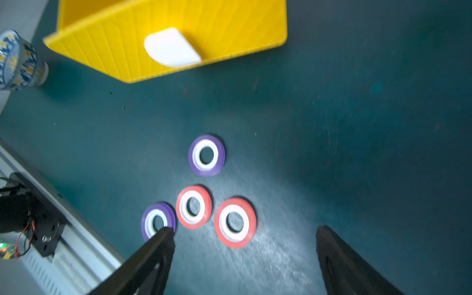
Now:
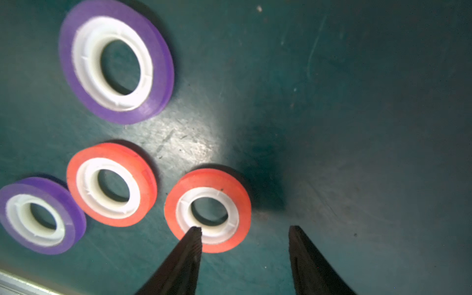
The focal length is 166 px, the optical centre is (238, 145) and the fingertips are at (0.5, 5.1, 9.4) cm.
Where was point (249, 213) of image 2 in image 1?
[254, 221]
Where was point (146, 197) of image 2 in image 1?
[206, 212]
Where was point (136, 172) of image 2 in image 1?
[204, 198]
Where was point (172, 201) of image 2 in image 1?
[217, 214]
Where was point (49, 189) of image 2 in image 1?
[166, 208]
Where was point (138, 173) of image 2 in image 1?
[205, 199]
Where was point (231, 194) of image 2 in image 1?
[245, 210]
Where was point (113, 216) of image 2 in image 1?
[190, 222]
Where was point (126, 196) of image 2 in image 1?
[196, 213]
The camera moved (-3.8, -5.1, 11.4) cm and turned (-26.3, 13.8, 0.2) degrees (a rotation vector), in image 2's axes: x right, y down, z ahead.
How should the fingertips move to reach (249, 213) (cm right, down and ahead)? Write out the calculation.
In image 1: (254, 221)
Lens distortion: small
With the camera's turn undone = (254, 221) rotated by (26.3, -13.8, -0.2) degrees = (214, 140)
Shift in y = 140 - 213 = -73 px
Pixels from centre = 140 - 145 = -5 px
Depth = (focal length * move down - pixels from centre * move ahead) / shift = (166 * (-5.1) - (-5) * 11.4) / (-73) = (-846.6 - (-57)) / (-73) = -789.6 / (-73) = 10.8 cm
Right of the camera: about 0.8 cm
Down from the camera: about 4.2 cm
From the fingertips = (right, down, depth) - fingertips = (0.8, 4.2, 10.8) - (0.5, 5.1, 9.4) = (0.3, -0.9, 1.4) cm
Would closing now pinch that exact spot? no
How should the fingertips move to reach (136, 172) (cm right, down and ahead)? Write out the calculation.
In image 1: (204, 198)
Lens distortion: small, but non-square pixels can throw off triangulation
Depth by eye: about 9.9 cm
Right of the camera = (x - centre x) * depth / focal length = (136 - 238) * 9.9 / 166 = -6.1 cm
Down from the camera = (y - centre y) * depth / focal length = (172 - 145) * 9.9 / 166 = 1.6 cm
From the fingertips = (right, down, depth) - fingertips = (-6.1, 1.6, 9.9) - (0.5, 5.1, 9.4) = (-6.6, -3.5, 0.5) cm
Would closing now pinch that exact spot? no
